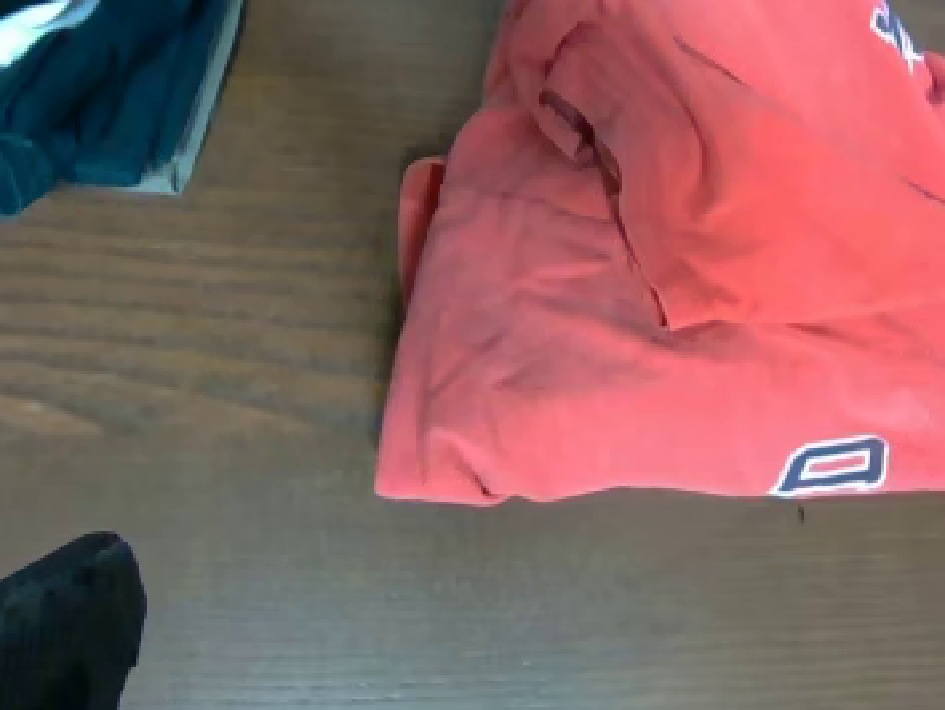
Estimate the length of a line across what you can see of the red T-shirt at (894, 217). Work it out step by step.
Actual size ≈ 19.2 cm
Endpoints: (887, 490), (900, 26)
Size in the image = √((900 − 887)² + (490 − 26)²) = 464 px
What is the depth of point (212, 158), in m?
0.337
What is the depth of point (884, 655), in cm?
32.2
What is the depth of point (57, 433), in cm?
30.3
